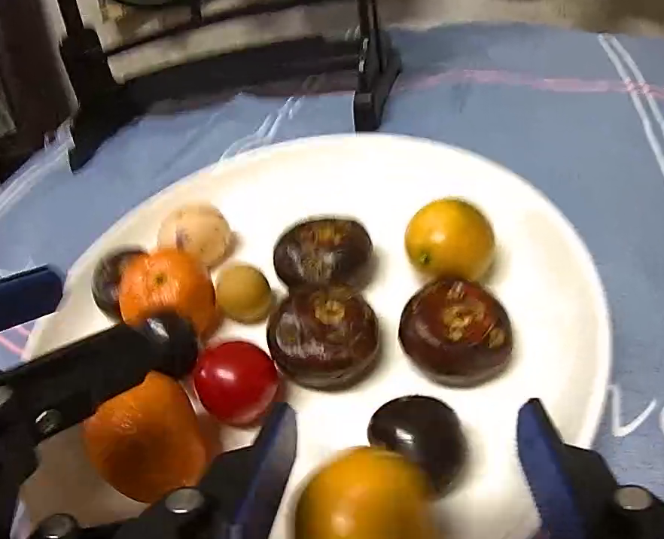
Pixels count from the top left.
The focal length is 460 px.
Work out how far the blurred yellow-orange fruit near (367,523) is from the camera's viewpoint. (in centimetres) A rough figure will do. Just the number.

9

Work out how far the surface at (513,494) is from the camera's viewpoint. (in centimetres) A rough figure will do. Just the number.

11

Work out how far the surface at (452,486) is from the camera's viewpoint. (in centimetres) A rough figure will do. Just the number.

13

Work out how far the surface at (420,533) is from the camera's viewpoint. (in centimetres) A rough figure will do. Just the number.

10

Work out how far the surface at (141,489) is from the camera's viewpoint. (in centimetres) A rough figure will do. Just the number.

13

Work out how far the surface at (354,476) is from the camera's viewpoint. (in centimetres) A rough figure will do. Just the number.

10

